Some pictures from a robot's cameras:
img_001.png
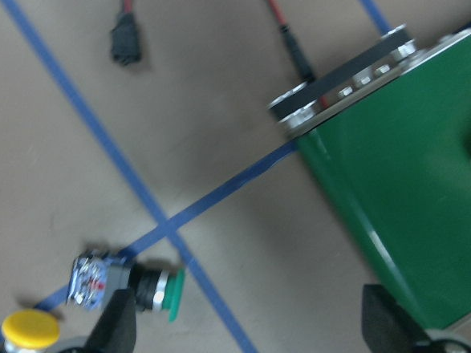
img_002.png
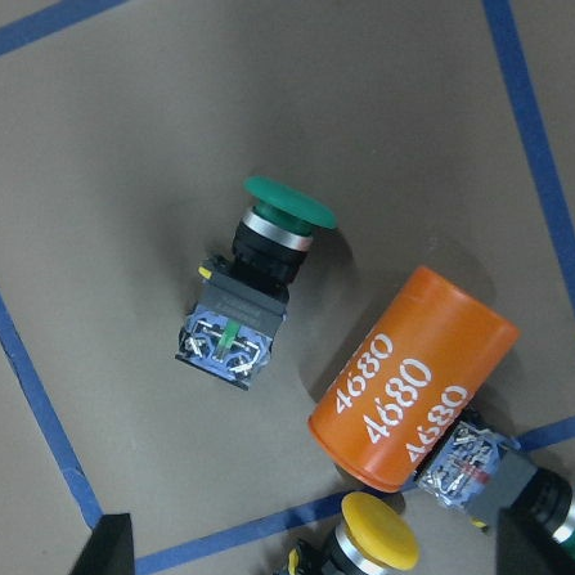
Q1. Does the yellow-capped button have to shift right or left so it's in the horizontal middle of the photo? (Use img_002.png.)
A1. Left

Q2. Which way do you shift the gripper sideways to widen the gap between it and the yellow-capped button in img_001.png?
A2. Right

